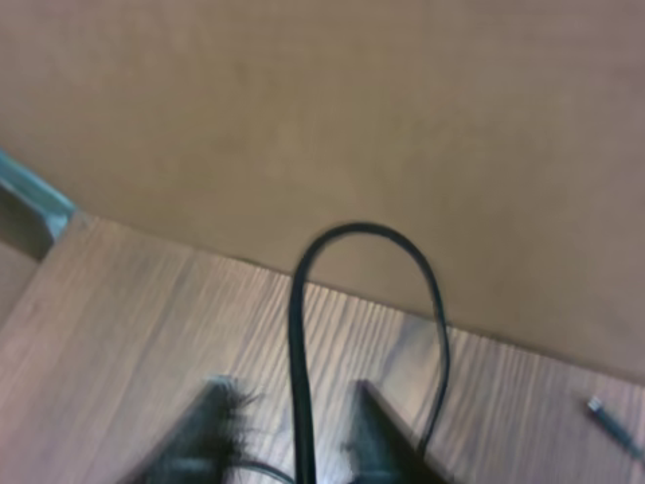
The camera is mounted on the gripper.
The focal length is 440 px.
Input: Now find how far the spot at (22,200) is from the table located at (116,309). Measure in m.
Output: 0.157m
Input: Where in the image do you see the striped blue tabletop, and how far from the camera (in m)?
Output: no striped blue tabletop in view
